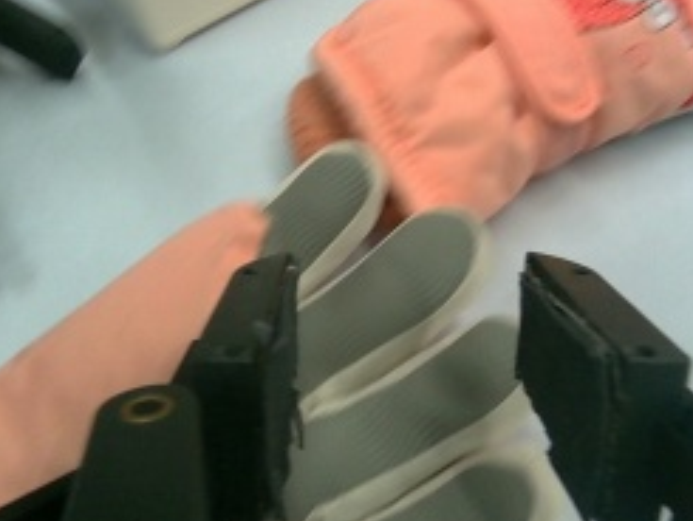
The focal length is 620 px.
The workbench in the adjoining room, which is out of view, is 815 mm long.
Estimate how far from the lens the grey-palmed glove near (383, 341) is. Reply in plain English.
The depth of the grey-palmed glove near (383, 341) is 14 centimetres.
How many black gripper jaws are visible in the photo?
Two black gripper jaws are visible.
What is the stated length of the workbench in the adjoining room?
815 mm
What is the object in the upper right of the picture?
A padded, salmon-pink item with a strap, apparently a glove
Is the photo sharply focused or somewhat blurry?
The photo is somewhat blurry, with soft edges throughout.
